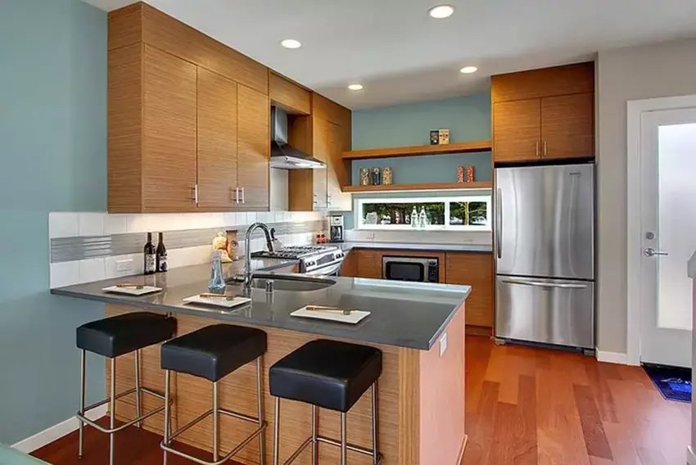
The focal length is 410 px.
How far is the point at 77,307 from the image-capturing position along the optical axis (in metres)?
2.41

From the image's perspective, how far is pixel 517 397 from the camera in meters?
2.79

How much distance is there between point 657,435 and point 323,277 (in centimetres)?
211

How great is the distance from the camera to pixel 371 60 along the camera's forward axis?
3463 mm

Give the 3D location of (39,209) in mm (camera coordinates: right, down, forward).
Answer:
(-1667, -122, 2211)

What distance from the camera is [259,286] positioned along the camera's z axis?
7.79 ft

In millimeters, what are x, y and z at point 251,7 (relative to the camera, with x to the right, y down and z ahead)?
(-589, -1377, 2504)

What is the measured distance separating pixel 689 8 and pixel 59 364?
443 centimetres

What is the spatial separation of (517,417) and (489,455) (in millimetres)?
489

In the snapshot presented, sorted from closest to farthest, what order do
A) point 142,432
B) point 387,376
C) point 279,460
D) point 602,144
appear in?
point 387,376 → point 279,460 → point 142,432 → point 602,144

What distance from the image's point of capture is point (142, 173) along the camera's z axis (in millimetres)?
2426

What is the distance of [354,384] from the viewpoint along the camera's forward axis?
1.38 meters

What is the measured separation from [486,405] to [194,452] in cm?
180

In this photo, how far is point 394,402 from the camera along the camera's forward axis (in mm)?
1670

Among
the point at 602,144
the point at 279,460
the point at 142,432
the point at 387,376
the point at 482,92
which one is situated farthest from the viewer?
the point at 482,92

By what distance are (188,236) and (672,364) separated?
396cm

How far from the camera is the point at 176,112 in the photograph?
2.65 metres

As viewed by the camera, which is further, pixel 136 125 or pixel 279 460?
pixel 136 125

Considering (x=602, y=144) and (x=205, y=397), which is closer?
(x=205, y=397)

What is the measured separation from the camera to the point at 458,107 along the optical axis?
4.67 metres

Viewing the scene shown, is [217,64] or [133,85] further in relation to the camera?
[217,64]

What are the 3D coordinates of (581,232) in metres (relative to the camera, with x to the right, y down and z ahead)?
(2.04, 0.00, 3.57)

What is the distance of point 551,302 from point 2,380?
3.95 metres
